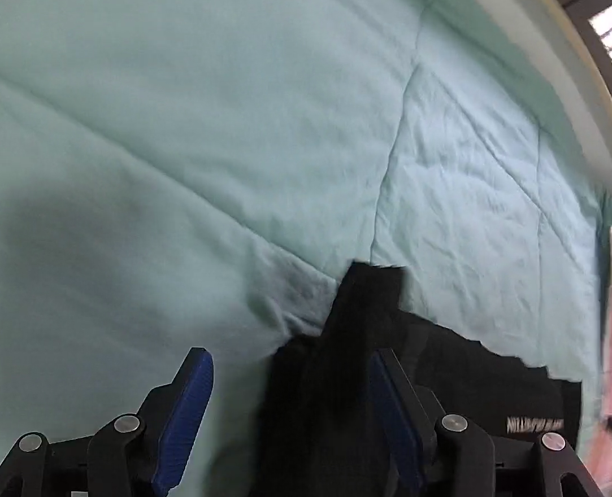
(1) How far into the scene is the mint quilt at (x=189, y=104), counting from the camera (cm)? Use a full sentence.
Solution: The distance from the camera to the mint quilt at (x=189, y=104) is 21.8 centimeters.
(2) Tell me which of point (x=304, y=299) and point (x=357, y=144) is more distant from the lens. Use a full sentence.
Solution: Ranking point (x=304, y=299) and point (x=357, y=144) by depth, the farther comes out as point (x=357, y=144).
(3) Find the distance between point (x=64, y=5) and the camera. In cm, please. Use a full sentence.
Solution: Along the camera's viewing axis, point (x=64, y=5) is 17.3 centimeters out.
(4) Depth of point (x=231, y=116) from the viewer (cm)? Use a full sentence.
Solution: Measured from the camera, point (x=231, y=116) is 23.4 centimeters away.
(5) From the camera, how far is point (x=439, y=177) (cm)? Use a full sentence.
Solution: Point (x=439, y=177) appears at a camera distance of 36.5 centimeters.
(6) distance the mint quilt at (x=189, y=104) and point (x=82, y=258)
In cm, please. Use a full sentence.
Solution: The actual distance between the mint quilt at (x=189, y=104) and point (x=82, y=258) is close to 12.5 centimeters.
